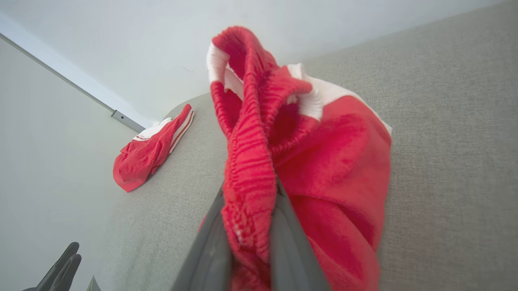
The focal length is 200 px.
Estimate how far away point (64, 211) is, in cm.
80.7
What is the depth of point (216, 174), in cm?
27.6
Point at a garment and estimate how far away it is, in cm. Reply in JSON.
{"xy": [143, 156], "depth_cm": 38.4}
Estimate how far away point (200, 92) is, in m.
0.733
